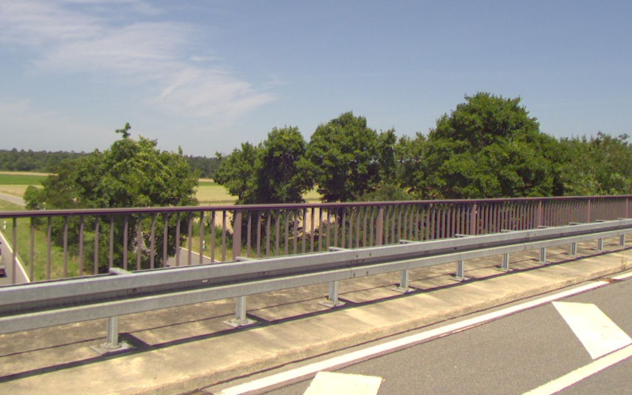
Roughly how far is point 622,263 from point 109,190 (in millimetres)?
34061

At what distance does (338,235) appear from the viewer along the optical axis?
795 cm

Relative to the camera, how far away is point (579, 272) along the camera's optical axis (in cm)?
964

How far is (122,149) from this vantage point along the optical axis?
35.6m

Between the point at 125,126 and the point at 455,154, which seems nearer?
the point at 125,126

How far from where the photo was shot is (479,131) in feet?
137

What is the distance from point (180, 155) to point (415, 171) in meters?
21.7

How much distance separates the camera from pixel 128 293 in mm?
36925

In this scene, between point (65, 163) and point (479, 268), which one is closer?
point (479, 268)

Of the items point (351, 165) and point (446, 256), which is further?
point (351, 165)

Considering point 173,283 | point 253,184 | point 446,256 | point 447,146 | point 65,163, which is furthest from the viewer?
point 253,184

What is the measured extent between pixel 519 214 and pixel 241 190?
53.5 meters

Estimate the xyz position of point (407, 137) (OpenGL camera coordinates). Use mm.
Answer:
(8296, 5304, -55059)

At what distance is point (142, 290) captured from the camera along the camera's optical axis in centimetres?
3380

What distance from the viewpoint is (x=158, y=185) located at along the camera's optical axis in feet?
110

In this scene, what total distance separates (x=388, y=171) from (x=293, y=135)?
9.56 metres

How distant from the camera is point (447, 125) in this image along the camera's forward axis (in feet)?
142

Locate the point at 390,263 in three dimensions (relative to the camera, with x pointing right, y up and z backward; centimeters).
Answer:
(82, -71, -672)

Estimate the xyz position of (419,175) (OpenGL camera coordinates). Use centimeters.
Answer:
(818, 172, -4802)

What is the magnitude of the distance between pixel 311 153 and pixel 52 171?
23417 millimetres

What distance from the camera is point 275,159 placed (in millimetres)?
54699

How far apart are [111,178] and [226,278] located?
11.4m

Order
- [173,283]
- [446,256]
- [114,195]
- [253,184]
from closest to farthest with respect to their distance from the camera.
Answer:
[446,256] → [114,195] → [173,283] → [253,184]
